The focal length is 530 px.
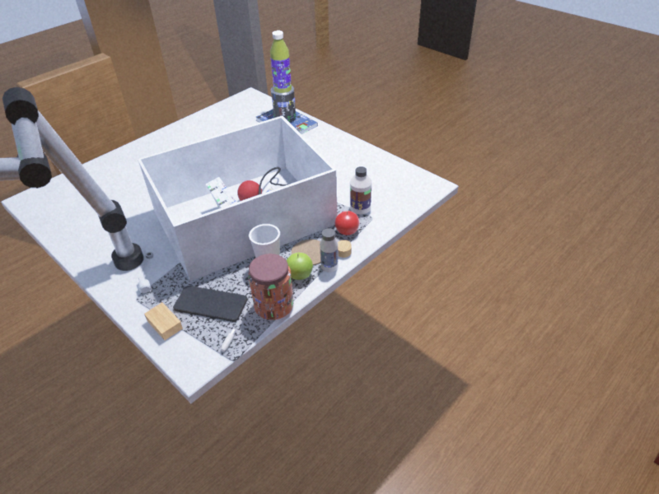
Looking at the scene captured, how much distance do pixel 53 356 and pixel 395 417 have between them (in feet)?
4.649

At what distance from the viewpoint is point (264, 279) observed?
42.51 inches

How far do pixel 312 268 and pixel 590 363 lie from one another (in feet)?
4.758

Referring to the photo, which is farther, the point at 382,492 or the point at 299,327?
the point at 299,327

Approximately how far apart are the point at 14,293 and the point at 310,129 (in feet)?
5.556

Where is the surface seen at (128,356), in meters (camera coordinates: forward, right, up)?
(2.205, -0.828, -0.450)

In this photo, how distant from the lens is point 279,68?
5.298ft

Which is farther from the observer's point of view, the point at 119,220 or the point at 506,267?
the point at 506,267

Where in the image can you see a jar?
(271,286)

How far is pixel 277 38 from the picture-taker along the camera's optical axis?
156.5cm

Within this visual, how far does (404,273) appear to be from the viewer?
8.224 ft

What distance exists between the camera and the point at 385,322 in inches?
90.50

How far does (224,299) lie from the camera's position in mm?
1199

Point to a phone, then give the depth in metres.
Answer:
(211,303), 1.191 metres

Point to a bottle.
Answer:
(329, 250)

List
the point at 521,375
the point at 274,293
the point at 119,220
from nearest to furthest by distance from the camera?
the point at 274,293, the point at 119,220, the point at 521,375

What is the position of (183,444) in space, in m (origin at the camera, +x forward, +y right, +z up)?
(1.917, -0.525, -0.708)

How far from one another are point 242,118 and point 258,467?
1197 mm

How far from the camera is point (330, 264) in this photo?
1.247 m

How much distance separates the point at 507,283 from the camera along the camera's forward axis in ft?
8.019
